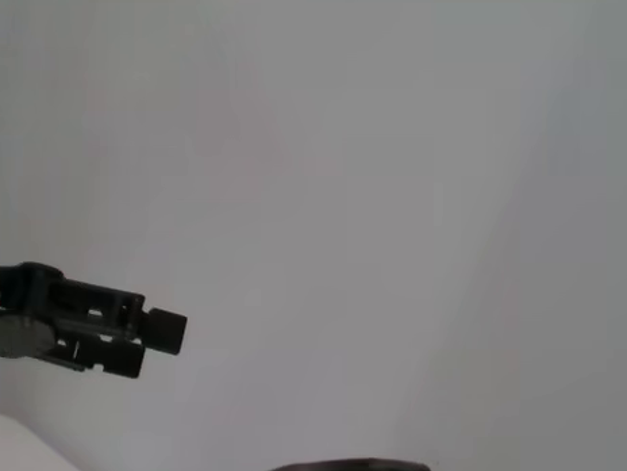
Distance of the spot at <488, 311> from the lens? Answer in a sentence.
Answer:
It's roughly 50.3 cm from the lens.
What's the distance to the spot at <249, 79> from the camera position? Tell me briefly.
Answer:
67.7 cm.
What's the distance to the spot at <593, 130> from the camera position? Tell me briefly.
Answer:
Roughly 49.0 cm from the viewpoint.
